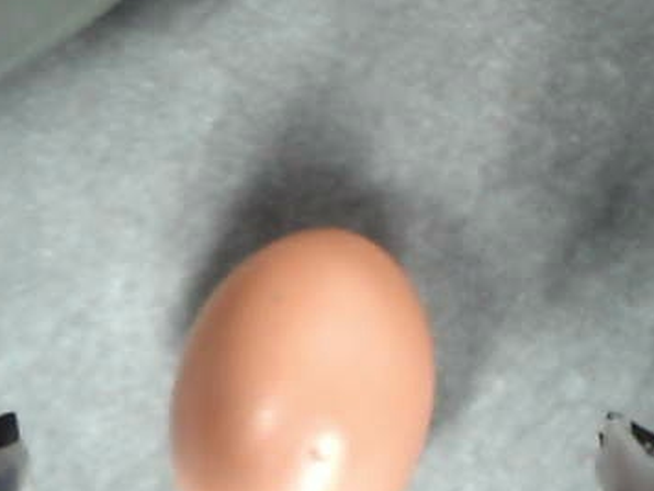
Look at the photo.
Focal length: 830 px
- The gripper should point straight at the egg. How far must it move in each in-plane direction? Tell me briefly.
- Correction is 0.1 centimeters to the left and 1.3 centimeters up.
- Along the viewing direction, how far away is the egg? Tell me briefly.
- It's 12.7 centimeters away.
